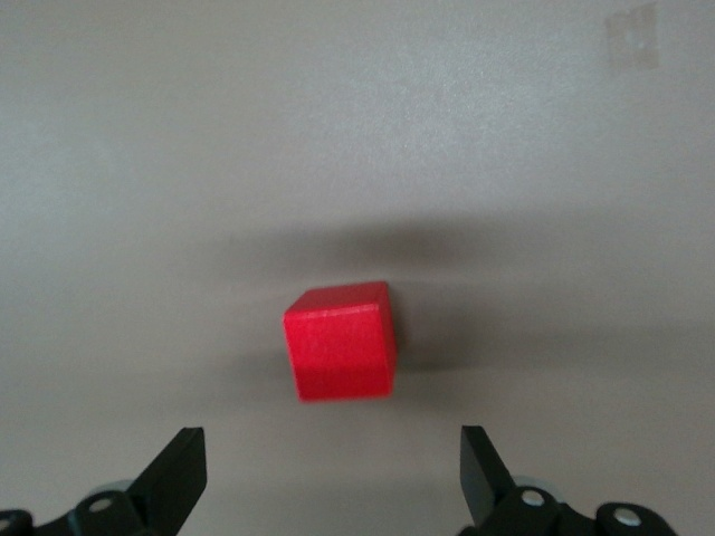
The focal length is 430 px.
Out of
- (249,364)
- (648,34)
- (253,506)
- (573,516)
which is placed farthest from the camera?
(253,506)

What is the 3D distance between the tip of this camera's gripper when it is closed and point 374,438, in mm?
115

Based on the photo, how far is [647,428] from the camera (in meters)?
0.245

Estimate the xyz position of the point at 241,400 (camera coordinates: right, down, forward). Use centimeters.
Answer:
(-7.6, 8.2, 27.7)

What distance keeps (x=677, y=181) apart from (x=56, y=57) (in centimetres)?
34.5

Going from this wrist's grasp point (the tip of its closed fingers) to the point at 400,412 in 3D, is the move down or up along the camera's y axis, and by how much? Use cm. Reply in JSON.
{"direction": "down", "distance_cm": 2.3}

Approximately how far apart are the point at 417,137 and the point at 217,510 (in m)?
0.278

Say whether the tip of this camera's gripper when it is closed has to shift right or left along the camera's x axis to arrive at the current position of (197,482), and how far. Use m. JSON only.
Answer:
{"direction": "left", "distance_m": 0.044}

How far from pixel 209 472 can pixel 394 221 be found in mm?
211

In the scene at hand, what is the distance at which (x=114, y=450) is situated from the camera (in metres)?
0.299

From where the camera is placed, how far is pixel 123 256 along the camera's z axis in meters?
0.267

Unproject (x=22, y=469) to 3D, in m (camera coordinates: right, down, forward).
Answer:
(-0.246, 0.143, 0.314)

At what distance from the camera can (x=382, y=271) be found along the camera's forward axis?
247 millimetres

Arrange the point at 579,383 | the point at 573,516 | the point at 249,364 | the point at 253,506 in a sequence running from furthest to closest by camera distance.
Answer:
the point at 253,506 > the point at 249,364 > the point at 579,383 > the point at 573,516

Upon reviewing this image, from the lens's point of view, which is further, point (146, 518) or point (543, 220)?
point (543, 220)

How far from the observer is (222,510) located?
29.7cm

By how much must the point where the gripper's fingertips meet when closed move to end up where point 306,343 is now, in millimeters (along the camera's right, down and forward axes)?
(-16, -28, 44)

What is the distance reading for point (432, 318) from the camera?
0.249 meters

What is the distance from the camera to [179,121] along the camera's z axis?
0.245 m

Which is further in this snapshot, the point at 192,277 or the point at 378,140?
the point at 192,277

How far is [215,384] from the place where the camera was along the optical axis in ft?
0.909

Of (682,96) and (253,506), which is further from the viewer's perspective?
(253,506)

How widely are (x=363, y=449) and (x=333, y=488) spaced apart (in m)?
0.037

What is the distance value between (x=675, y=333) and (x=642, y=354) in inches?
0.77

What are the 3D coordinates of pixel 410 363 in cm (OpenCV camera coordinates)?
(2.9, 5.4, 25.6)

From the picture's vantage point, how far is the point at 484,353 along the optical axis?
9.80 inches

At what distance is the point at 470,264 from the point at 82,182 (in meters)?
0.236
